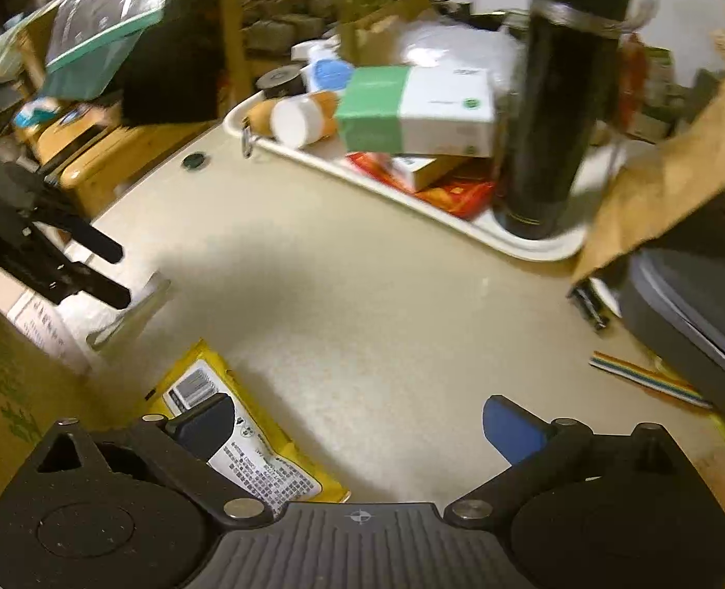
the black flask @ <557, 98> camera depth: 212 millimeters.
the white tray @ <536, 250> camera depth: 294 millimeters.
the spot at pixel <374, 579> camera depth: 41 millimeters.
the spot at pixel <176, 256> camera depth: 336 millimeters.
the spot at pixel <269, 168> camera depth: 396 millimeters.
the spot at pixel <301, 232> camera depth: 339 millimeters.
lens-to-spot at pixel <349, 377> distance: 261 millimeters.
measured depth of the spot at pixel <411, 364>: 264 millimeters.
